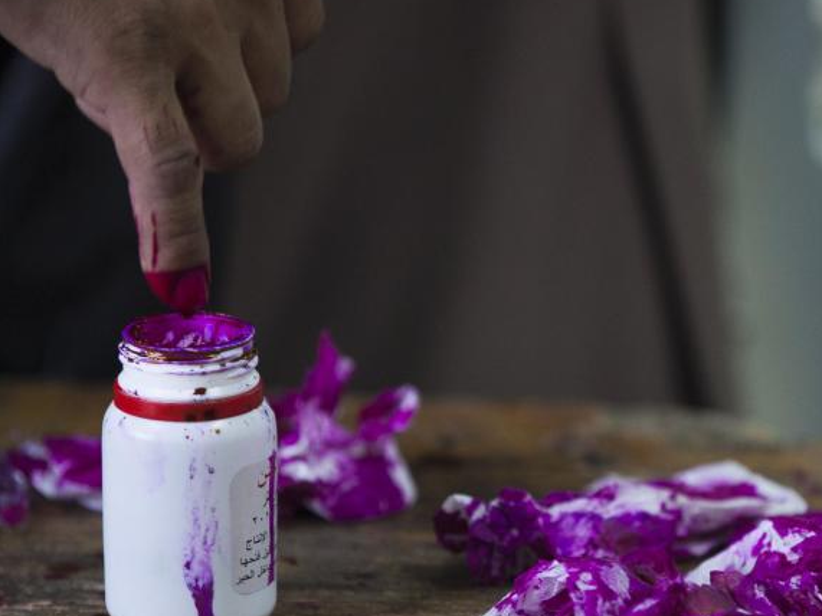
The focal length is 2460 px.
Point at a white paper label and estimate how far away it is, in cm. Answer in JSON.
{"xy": [254, 527], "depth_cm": 63.3}
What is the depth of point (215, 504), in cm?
62.3
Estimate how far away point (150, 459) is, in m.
0.620
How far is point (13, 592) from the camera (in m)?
0.670
